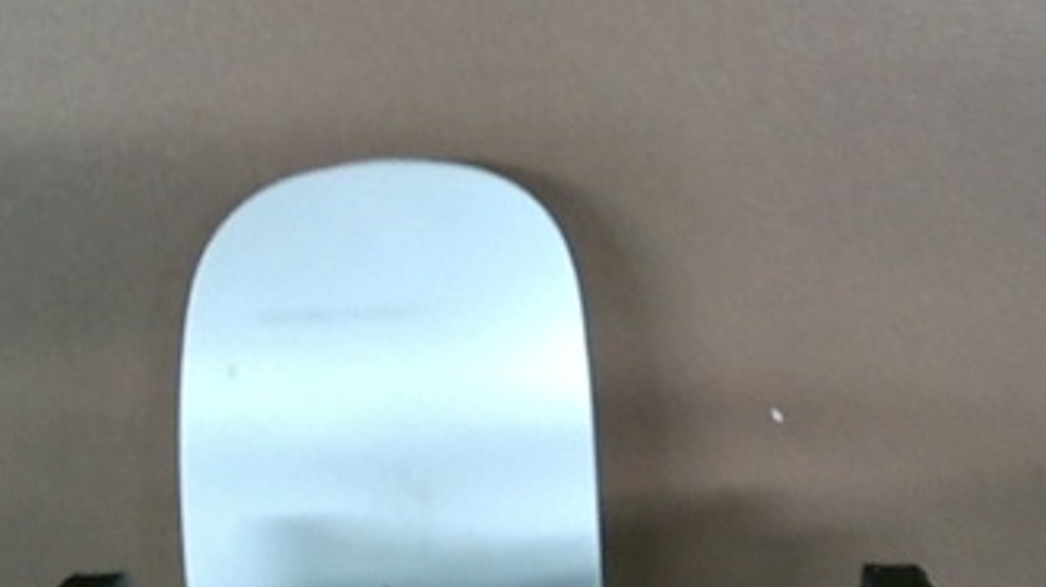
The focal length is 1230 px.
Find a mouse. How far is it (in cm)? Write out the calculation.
Location: (385, 401)
Opposite edges: (181, 527), (596, 512)
Span in pixels = sqrt((596 - 181)^2 + (527 - 512)^2) = 415 px
Actual span: about 5.8 cm
Distance = focal length * actual span / span in pixels = 1230 * 5.8 / 415 = 17.2 cm
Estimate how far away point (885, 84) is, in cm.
18.1
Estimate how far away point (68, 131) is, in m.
0.184
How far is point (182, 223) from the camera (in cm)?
18.5
